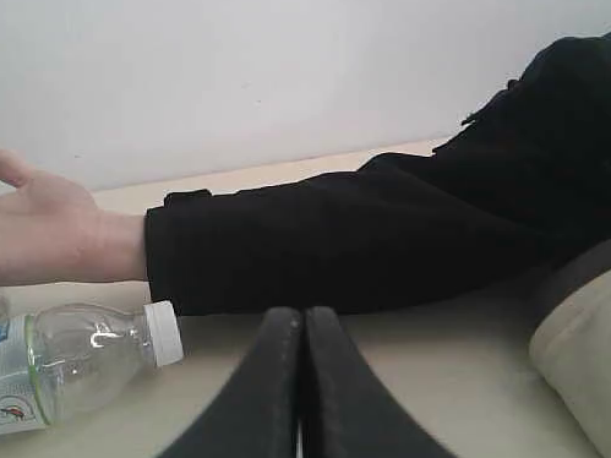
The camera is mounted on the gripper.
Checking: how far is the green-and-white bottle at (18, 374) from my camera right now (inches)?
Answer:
13.7 inches
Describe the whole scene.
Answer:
A person's arm in a black sleeve stretches across a pale surface, with the open hand at the left. A clear plastic bottle with a white cap lies on its side below the hand, and a rounded pale object is at the right edge. A blurry dark shape rises from the bottom of the view, and a plain whitish wall is behind.
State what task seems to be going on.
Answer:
Unclear; possibly handing over an item
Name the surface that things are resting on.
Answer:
A pale, flat tabletop
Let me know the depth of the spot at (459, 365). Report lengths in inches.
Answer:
16.4 inches
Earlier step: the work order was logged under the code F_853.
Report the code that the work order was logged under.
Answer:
The work order was logged under the code F_853.
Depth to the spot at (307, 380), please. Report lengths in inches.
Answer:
3.9 inches
